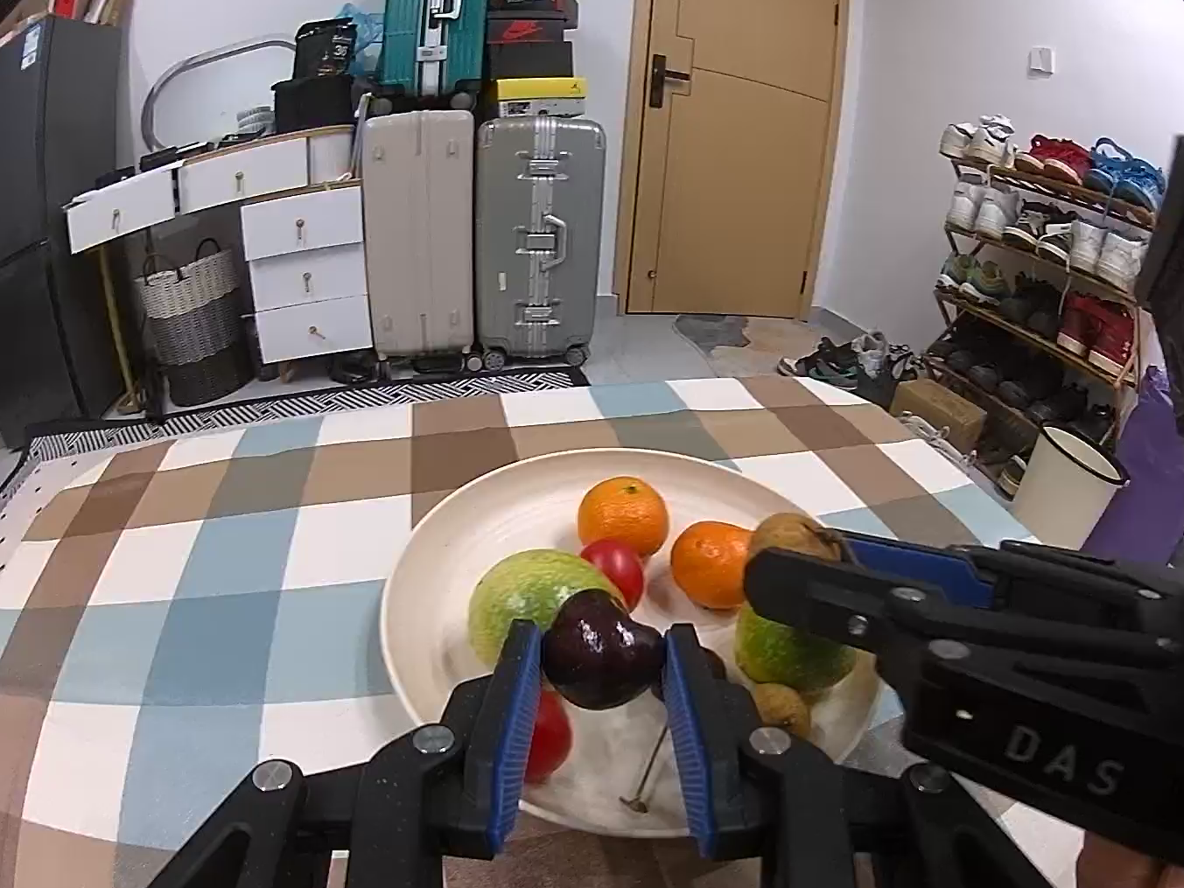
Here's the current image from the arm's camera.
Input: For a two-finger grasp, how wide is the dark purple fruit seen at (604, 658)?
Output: 0.026 meters.
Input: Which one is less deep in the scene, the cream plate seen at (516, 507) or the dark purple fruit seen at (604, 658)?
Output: The dark purple fruit.
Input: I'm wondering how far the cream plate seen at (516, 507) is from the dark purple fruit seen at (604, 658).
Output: 0.154 meters.
